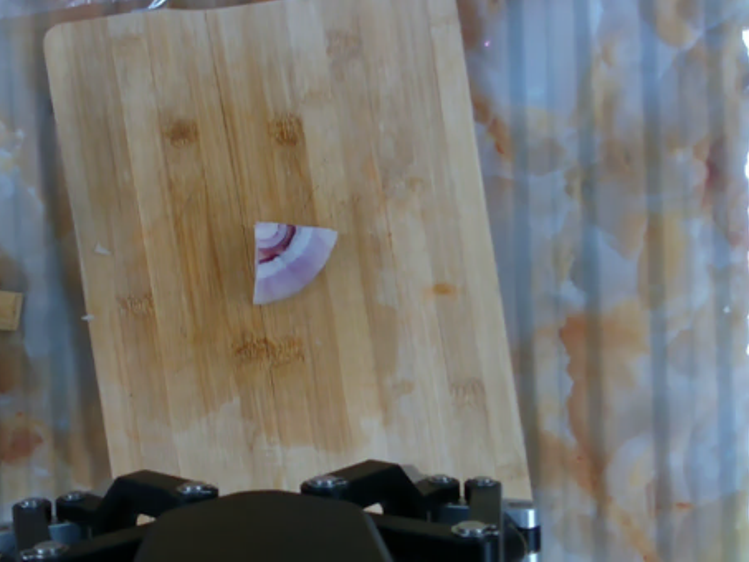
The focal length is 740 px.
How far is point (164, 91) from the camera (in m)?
0.427
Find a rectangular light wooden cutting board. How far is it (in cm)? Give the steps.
Pixel: (276, 109)
Opposite edges: (86, 292), (488, 230)
Apparent span = √((488 − 86)² + (292 − 230)²) = 407 px
Real span ≈ 23.5 cm
Distance from the camera = focal length × real span / apparent span = 740 × 23.5 / 407 = 42.7 cm
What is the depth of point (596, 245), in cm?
45.2
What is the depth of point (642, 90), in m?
0.450
